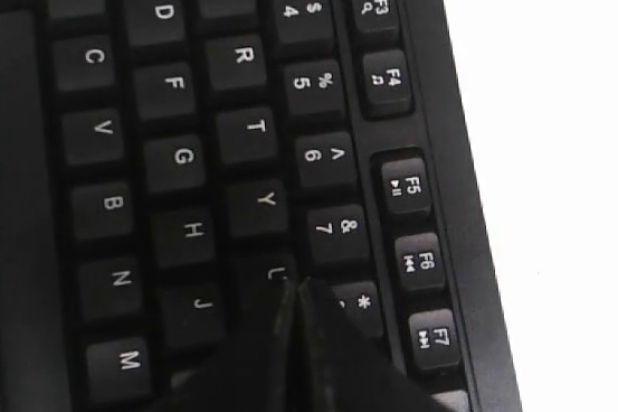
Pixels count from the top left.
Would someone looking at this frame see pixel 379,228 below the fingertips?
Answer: no
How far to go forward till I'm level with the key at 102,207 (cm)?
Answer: 2.4
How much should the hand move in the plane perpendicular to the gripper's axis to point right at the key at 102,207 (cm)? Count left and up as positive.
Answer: [4.6, 2.4]
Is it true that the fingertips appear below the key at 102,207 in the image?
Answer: yes
